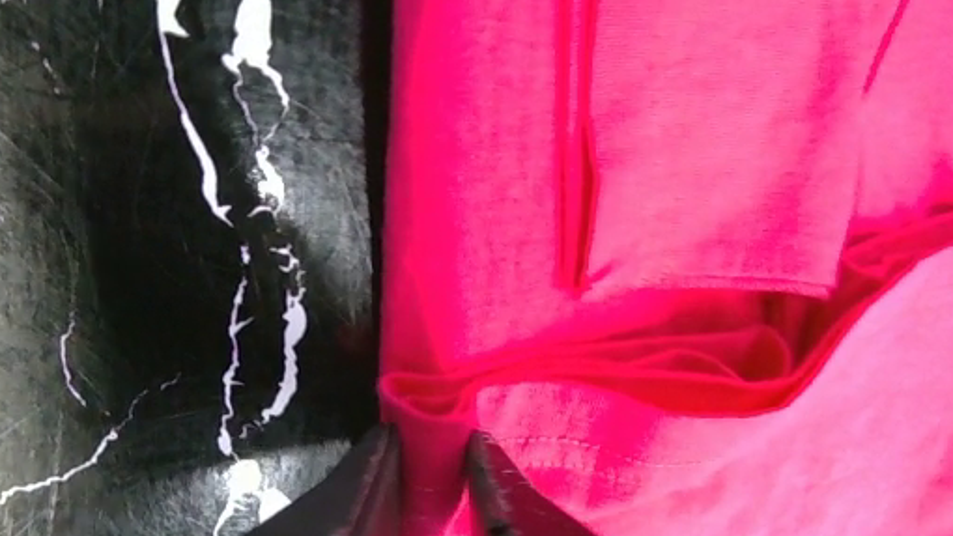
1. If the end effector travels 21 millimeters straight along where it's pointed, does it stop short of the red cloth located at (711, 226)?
yes
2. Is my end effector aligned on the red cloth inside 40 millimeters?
no
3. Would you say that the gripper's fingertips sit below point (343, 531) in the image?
no
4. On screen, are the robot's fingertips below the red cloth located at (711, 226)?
yes
